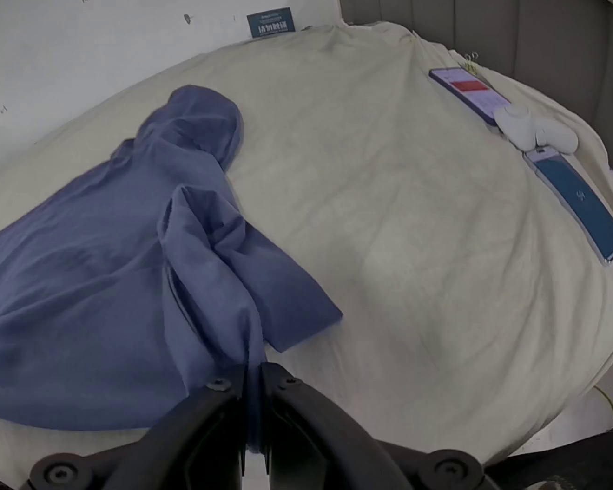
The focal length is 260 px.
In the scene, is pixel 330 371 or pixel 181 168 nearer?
pixel 330 371

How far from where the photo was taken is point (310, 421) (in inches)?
2.48

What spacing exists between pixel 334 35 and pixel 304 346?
30.41 inches

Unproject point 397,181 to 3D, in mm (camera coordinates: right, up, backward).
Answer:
(79, 54, -217)

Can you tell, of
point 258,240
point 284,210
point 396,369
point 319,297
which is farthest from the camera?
point 284,210

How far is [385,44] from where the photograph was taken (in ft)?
1.55

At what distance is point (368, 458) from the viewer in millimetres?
49

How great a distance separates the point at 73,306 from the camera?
0.529ft

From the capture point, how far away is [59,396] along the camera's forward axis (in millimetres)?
115

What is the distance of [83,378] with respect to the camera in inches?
5.11

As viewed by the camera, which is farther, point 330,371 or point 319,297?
point 319,297

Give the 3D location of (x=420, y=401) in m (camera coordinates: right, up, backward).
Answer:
(0.067, -0.084, -0.123)

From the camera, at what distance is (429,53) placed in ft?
1.29

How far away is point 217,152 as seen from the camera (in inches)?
10.39

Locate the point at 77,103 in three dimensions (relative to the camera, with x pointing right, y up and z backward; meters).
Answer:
(-0.945, 0.639, -0.729)

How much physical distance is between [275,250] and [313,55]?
48.4 cm

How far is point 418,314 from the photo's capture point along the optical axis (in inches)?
5.96

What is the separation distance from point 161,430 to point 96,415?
0.14 meters

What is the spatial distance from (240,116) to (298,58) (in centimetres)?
27.7

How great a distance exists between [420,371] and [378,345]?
3.0 cm

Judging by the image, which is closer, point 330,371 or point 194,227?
point 330,371

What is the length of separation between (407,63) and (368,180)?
33.4 centimetres

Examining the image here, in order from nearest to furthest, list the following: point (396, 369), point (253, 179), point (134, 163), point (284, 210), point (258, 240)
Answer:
point (396, 369), point (258, 240), point (284, 210), point (253, 179), point (134, 163)
